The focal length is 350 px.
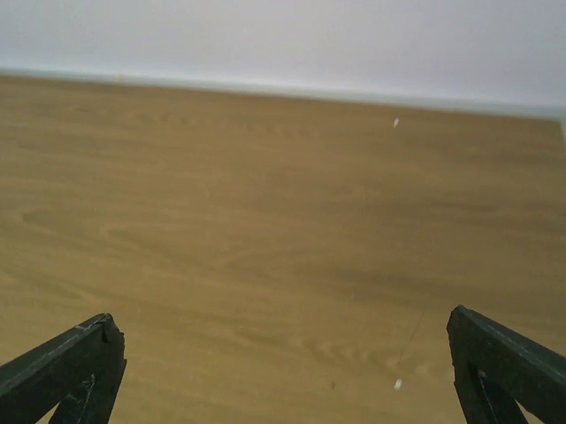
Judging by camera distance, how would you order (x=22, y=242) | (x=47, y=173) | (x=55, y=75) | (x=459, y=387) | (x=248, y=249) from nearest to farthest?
(x=459, y=387) < (x=248, y=249) < (x=22, y=242) < (x=47, y=173) < (x=55, y=75)

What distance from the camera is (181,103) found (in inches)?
17.83

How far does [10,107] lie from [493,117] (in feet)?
2.083

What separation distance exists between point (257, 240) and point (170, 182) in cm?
12.8

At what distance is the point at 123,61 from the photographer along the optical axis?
0.496 meters

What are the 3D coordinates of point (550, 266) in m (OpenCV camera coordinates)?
(0.230, 0.046, 0.295)

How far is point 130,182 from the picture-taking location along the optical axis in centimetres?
38.9

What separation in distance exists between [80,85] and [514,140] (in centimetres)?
57.0

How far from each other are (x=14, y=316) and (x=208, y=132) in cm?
26.9

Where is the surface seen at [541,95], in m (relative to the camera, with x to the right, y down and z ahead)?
(0.305, -0.140, 0.406)

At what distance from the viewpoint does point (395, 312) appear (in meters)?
0.287

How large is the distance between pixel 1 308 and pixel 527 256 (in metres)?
0.482

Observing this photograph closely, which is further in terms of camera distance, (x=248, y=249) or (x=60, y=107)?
(x=60, y=107)

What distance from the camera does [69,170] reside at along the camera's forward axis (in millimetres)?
407

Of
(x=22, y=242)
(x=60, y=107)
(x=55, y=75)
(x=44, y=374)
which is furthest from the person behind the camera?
(x=55, y=75)

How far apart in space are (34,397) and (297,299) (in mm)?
248

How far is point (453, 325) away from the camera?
0.093 m

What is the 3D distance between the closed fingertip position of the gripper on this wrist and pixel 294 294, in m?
0.211

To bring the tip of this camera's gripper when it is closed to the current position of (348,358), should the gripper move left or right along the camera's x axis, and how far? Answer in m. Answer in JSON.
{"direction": "right", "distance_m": 0.050}

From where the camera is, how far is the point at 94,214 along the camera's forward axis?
36.9cm

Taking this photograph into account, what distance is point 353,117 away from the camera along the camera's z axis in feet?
1.352

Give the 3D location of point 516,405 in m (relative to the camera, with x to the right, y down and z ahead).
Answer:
(0.054, 0.045, 0.080)

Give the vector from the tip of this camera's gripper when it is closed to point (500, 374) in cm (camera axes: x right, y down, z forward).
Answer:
(4.6, 0.2, -2.2)

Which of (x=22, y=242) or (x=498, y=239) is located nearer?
(x=498, y=239)

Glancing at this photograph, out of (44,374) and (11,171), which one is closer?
(44,374)

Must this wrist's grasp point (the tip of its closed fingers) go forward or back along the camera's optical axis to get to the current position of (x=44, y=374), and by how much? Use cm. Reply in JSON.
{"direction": "back", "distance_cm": 3.0}

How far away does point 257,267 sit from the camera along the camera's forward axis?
0.320 meters
